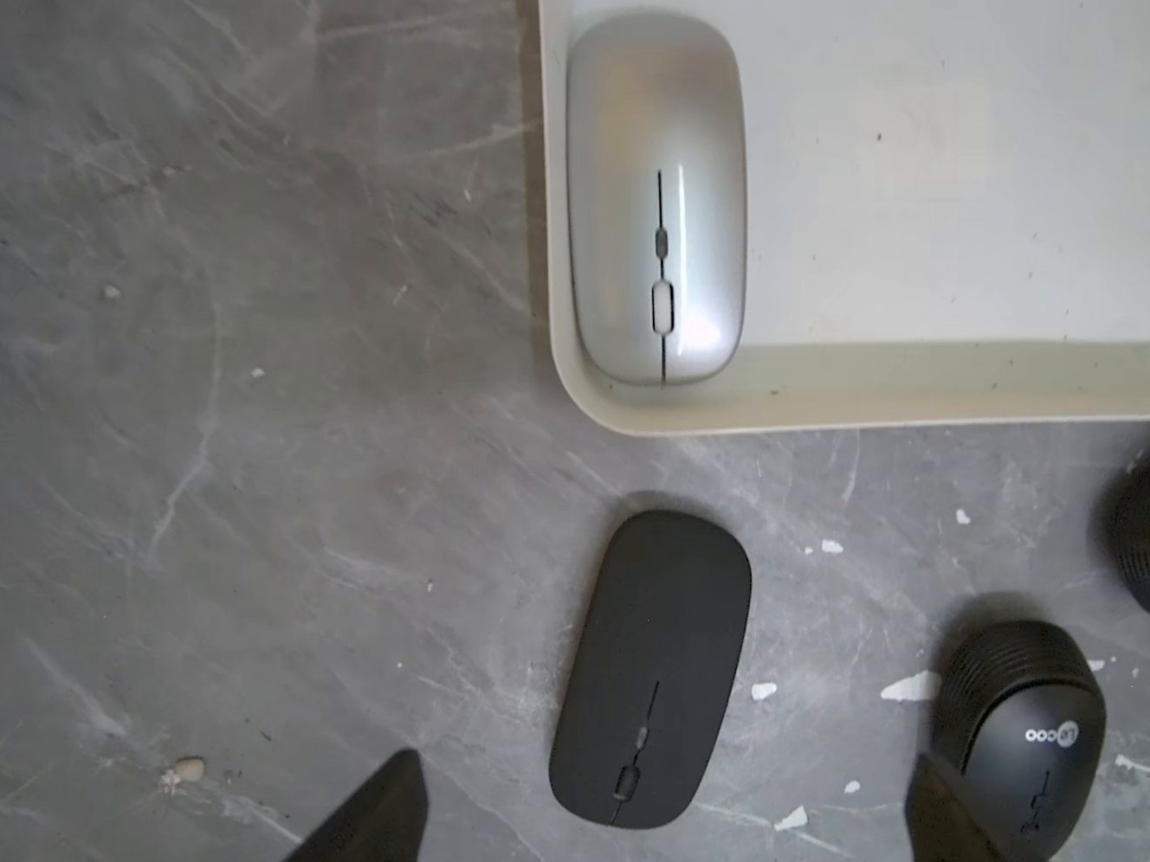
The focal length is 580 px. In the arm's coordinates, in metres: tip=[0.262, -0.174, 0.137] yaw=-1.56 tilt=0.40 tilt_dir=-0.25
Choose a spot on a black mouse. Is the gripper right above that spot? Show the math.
Black mouse: pixel (662, 640)
Going straight down, the gripper lands at: (620, 577)
Gap right in the image ≈ 0.015 m
Gap up in the image ≈ -0.022 m
Image right, in the arm's axes = (cos(yaw), sin(yaw)) = (cos(-1.56), sin(-1.56)) = (0.011, -1.000)
Image up, in the arm's axes = (-sin(yaw), cos(yaw)) = (1.000, 0.011)
Move = gap right × image right + gap up × image up = 0.015 × (0.011, -1.000) + (-0.022) × (1.000, 0.011) = (-0.022, -0.015) m
New position = tip + move = (0.262, -0.174) + (-0.022, -0.015) = (0.240, -0.189) m
Distance to move = √((-0.022)² + (-0.015)²) = 0.027 m
Lined up (within 0.02 m)? 0.027 ≥ 0.02, so no
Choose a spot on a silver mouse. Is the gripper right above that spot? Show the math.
Silver mouse: pixel (655, 110)
Going straight down, the gripper lands at: (620, 577)
Gap right in the image ≈ 0.011 m
Gap up in the image ≈ 0.146 m
Image right, in the arm's axes = (cos(yaw), sin(yaw)) = (cos(-1.56), sin(-1.56)) = (0.011, -1.000)
Image up, in the arm's axes = (-sin(yaw), cos(yaw)) = (1.000, 0.011)
Move = gap right × image right + gap up × image up = 0.011 × (0.011, -1.000) + 0.146 × (1.000, 0.011) = (0.146, -0.009) m
New position = tip + move = (0.262, -0.174) + (0.146, -0.009) = (0.408, -0.183) m
Distance to move = √(0.146² + (-0.009)²) = 0.146 m
Lined up (within 0.02 m)? 0.146 ≥ 0.02, so no
